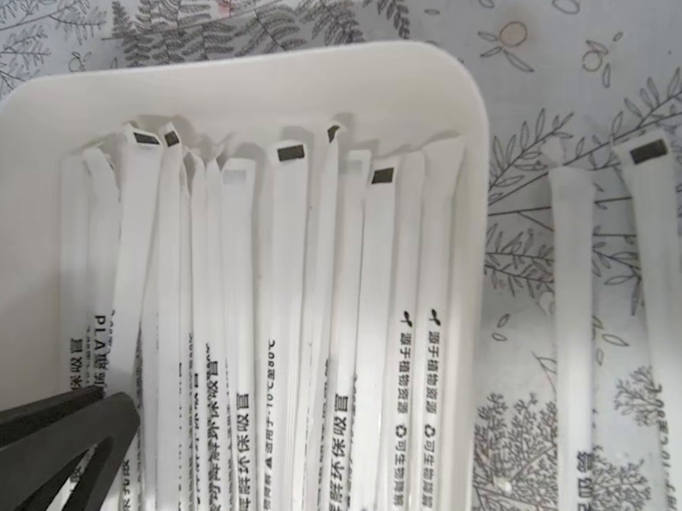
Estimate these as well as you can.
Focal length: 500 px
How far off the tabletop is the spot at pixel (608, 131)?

0.000 meters

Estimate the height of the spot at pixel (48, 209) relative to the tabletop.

0.018 meters

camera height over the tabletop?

0.184 meters

